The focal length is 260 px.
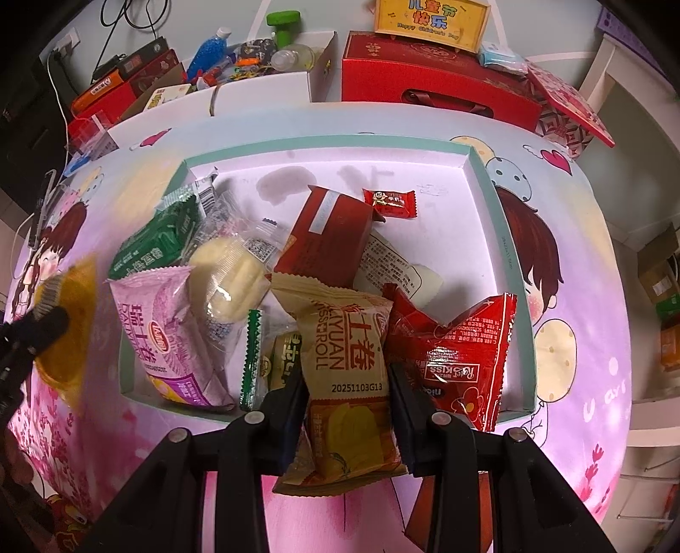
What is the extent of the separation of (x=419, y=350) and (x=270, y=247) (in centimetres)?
10.5

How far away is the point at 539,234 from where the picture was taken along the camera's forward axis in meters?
0.188

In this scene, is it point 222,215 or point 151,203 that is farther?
point 151,203

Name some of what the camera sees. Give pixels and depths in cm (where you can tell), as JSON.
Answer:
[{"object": "tray", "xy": [517, 264], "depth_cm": 15.4}, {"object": "yellow packet", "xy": [70, 328]}, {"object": "beige roll packet", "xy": [347, 374], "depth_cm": 9.5}]

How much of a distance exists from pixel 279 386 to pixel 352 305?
2.68 inches

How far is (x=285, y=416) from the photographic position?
0.078m

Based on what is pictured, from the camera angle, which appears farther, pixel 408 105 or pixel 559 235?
pixel 408 105

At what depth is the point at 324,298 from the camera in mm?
110

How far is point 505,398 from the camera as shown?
14.9cm

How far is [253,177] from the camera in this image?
0.221m

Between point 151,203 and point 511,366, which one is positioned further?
point 151,203

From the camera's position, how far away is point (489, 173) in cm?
21.1

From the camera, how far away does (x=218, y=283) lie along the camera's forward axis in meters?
0.147

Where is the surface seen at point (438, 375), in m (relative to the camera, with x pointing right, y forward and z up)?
(0.044, 0.113, -0.035)

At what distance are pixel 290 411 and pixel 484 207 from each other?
8.36 inches

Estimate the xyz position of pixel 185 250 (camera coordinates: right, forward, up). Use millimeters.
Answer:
(-108, 152, 34)

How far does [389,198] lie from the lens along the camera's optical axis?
18.8 centimetres

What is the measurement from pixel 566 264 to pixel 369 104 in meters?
0.297
